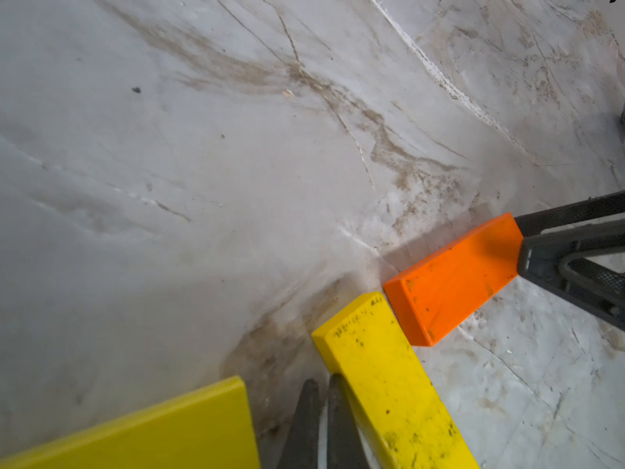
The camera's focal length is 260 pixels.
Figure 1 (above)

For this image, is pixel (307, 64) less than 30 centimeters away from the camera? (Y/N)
Y
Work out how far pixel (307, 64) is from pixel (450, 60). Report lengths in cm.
11.7 centimeters
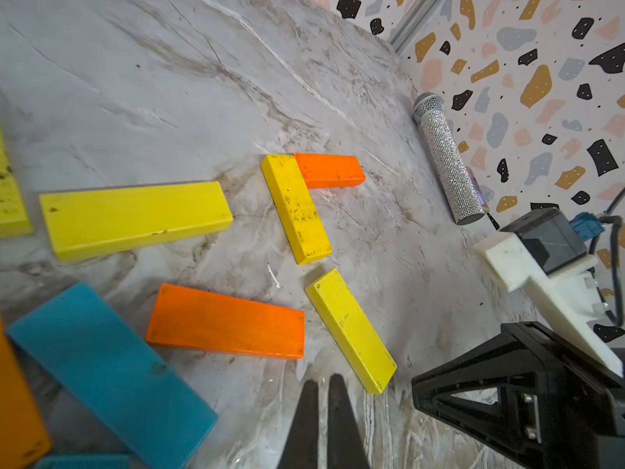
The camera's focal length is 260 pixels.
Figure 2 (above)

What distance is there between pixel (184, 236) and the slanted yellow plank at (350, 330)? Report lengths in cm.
13.1 centimeters
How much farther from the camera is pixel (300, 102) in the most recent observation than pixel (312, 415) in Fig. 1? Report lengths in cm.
23.4 centimeters
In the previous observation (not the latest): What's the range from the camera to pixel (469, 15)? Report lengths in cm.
22.0 centimeters
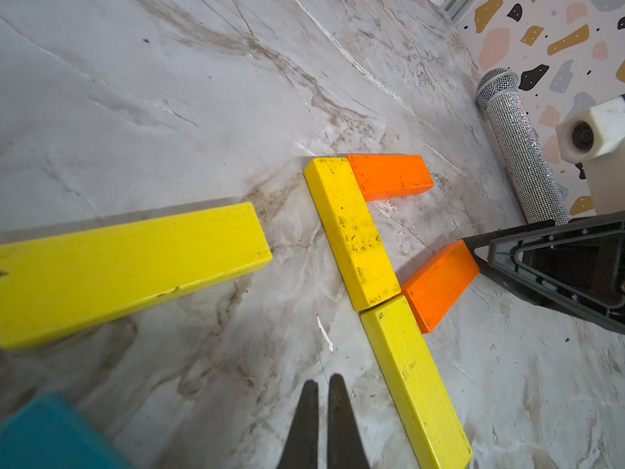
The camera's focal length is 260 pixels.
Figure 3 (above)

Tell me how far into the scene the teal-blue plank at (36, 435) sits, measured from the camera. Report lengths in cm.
6.9 centimeters
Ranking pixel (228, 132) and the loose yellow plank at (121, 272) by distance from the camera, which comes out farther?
pixel (228, 132)
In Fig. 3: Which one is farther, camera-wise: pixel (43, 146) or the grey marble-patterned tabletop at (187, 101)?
the grey marble-patterned tabletop at (187, 101)
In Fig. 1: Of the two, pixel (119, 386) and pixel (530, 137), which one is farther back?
pixel (530, 137)
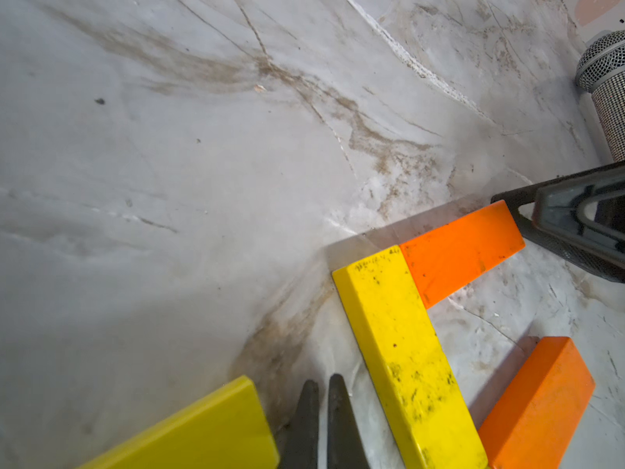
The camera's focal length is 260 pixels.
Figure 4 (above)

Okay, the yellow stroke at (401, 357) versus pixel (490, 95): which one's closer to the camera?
the yellow stroke at (401, 357)
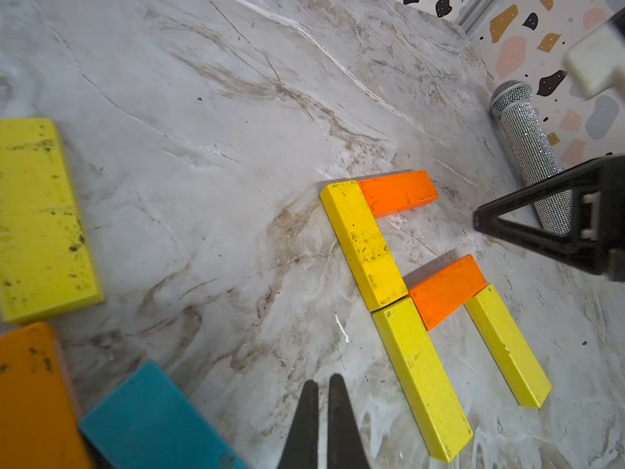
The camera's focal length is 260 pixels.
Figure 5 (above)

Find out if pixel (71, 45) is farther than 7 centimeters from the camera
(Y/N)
Y
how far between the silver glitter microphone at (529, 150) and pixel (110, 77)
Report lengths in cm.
45.3 centimeters
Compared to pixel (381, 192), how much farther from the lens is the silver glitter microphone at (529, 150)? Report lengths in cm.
13.6 centimeters
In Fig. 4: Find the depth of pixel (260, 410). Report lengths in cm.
7.7 centimeters
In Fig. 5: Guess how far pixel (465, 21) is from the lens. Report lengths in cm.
54.3 centimeters
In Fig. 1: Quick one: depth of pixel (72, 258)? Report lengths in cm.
8.2 centimeters
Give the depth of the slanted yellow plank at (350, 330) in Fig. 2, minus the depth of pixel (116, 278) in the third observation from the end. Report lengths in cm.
10.3 centimeters
